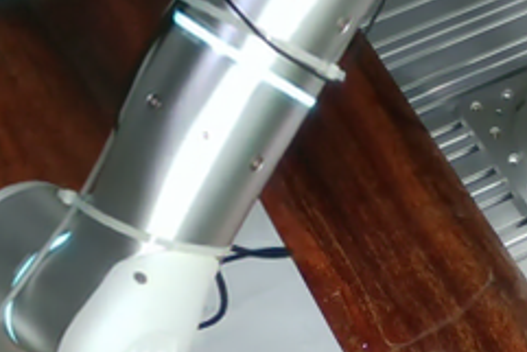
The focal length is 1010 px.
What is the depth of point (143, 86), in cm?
62.0
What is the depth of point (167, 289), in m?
0.62
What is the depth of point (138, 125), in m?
0.61
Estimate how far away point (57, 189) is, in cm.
70.3
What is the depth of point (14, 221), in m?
0.66
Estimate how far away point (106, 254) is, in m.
0.62
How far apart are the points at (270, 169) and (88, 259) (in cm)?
12.6
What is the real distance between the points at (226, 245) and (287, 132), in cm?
8.2
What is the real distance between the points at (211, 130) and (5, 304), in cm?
18.1
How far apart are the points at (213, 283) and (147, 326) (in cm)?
5.6
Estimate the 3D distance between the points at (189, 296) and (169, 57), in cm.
14.6
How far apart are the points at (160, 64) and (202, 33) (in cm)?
3.5
